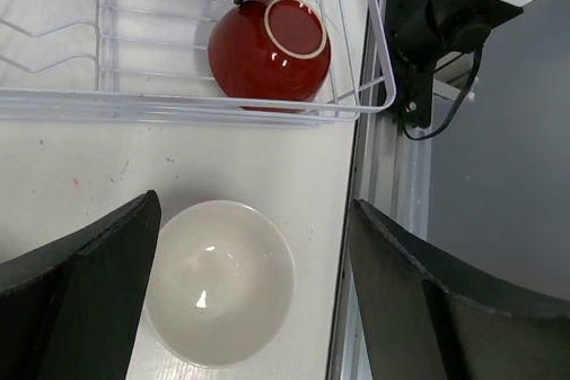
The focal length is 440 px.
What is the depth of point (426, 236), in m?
0.476
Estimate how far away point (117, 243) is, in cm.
11.1
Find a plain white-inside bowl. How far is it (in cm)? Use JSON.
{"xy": [218, 282], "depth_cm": 37.7}
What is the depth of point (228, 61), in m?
0.371
